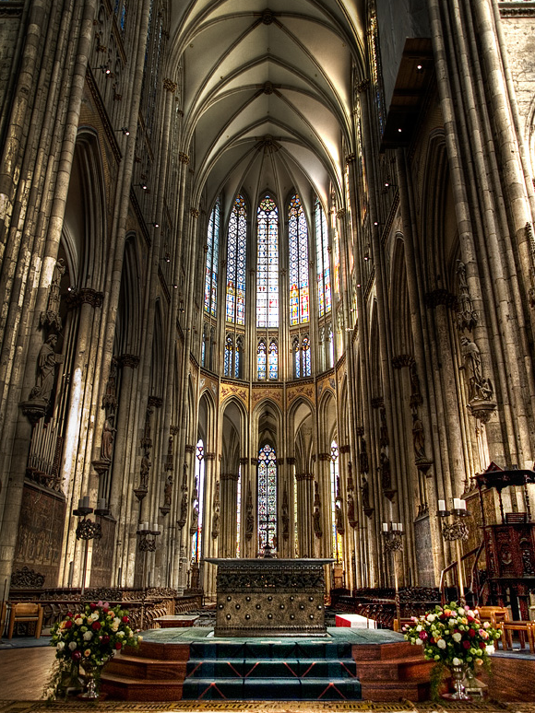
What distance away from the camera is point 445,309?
17.0 metres

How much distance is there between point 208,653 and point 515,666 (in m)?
3.60

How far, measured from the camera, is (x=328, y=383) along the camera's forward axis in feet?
118

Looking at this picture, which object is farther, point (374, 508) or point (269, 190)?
point (269, 190)

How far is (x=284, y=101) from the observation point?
34213 mm

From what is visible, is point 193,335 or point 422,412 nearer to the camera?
point 422,412

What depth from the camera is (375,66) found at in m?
24.1

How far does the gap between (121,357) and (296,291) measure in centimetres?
2162

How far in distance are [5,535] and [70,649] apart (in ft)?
14.6

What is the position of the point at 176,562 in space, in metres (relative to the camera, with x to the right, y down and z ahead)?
(-3.77, 8.55, 26.01)

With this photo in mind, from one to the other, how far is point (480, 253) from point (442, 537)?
7.22 m

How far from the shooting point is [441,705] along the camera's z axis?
5923 millimetres

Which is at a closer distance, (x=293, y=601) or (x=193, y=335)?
(x=293, y=601)

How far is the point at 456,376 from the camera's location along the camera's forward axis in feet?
56.3

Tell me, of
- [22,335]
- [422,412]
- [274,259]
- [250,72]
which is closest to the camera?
[22,335]

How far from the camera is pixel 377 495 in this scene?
80.7 ft

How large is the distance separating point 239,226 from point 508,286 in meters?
30.6

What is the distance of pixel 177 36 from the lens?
25.7 meters

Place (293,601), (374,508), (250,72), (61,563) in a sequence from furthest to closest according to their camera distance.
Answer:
1. (250,72)
2. (374,508)
3. (61,563)
4. (293,601)

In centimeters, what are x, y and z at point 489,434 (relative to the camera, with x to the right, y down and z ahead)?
(407, 143, 1151)

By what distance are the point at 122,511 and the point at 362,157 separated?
1757 centimetres

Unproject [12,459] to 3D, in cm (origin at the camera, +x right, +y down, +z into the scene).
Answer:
(-417, 168, 1024)

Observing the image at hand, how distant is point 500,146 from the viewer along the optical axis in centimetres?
1242
